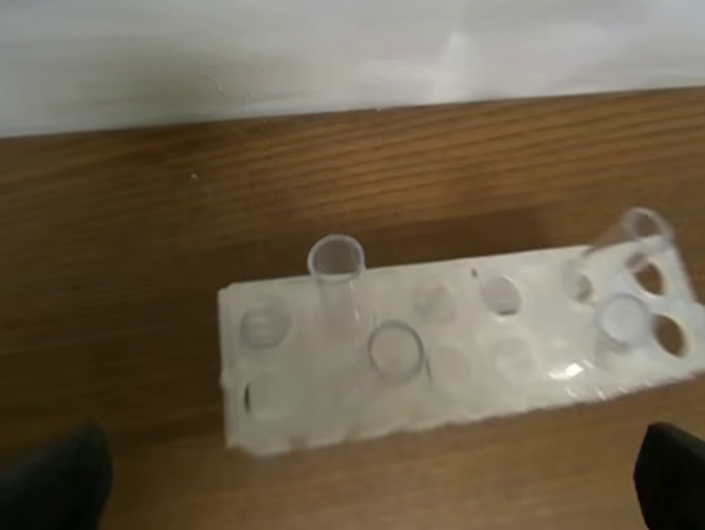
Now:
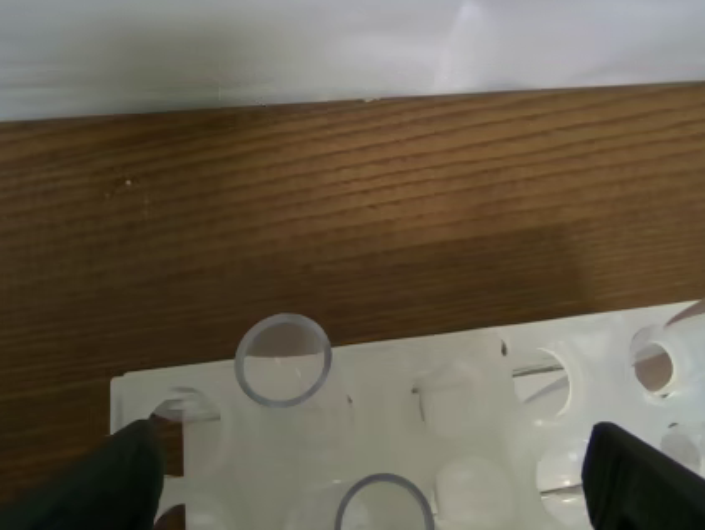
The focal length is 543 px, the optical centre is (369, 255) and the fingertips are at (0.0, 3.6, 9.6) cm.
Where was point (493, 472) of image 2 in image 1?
[467, 352]
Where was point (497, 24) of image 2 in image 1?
[479, 47]
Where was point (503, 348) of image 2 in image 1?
[474, 272]
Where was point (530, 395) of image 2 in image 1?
[491, 307]
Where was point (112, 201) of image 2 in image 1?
[182, 190]
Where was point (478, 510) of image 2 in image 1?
[457, 379]
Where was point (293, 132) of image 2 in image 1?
[319, 136]
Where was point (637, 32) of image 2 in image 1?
[594, 51]
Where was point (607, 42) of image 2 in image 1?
[570, 59]
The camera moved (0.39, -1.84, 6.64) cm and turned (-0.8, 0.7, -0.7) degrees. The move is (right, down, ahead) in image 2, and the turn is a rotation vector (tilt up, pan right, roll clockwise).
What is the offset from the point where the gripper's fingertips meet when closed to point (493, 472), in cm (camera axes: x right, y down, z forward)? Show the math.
Match in image 1: (467, 352)
Lens distortion: small
Without the rotation = (467, 352) rotated by (0.8, -0.7, 0.7) degrees = (459, 345)
Parallax in y = 345 − 472 = -127 px
Pixels from centre = 345 − 255 = 90 px
Depth = (focal length × move down − pixels from centre × move ahead) / parallax = (543 × (-1.84) − 90 × 6.64) / (-127) = (-999.12 − 597.6) / (-127) = -1596.72 / (-127) = 12.6 cm
Right of the camera = (x − centre x) × depth / focal length = (493 − 369) × 12.6 / 543 = 2.9 cm
Down from the camera = (y − centre y) × depth / focal length = (472 − 255) × 12.6 / 543 = 5.0 cm
Offset = (right, down, depth) − fingertips = (2.9, 5.0, 12.6) − (0.0, 3.6, 9.6) = (2.9, 1.4, 3.0) cm
If I closed now, would that point be between the fingertips? no
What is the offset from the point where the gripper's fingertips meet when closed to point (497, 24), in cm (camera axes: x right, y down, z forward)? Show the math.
Match in image 1: (479, 47)
Lens distortion: small, but there's too little parallax to triangulate reliably
Depth by eye ≈ 24.5 cm
Right of the camera = (x − centre x) × depth / focal length = (497 − 369) × 24.5 / 543 = 5.8 cm
Down from the camera = (y − centre y) × depth / focal length = (24 − 255) × 24.5 / 543 = -10.4 cm
Offset = (right, down, depth) − fingertips = (5.8, -10.4, 24.5) − (0.0, 3.6, 9.6) = (5.8, -14.0, 14.9) cm
If I closed now, would that point be between the fingertips? no
